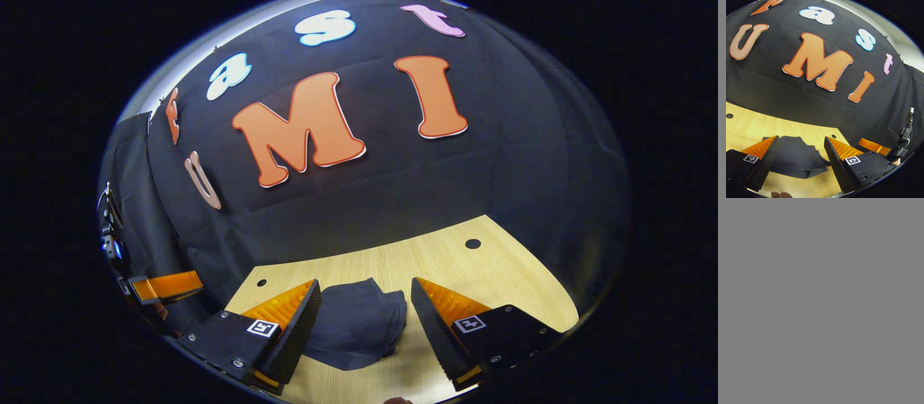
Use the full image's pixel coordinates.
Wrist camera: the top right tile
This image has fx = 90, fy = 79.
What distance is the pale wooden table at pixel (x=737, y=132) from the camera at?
Approx. 289 mm.
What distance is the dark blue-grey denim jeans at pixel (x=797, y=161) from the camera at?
Approx. 349 mm.
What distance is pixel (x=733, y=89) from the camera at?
Approx. 375 mm.
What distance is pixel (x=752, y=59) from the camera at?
Approx. 338 mm.
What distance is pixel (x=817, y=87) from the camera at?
Approx. 595 mm.
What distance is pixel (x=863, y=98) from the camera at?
Approx. 793 mm.
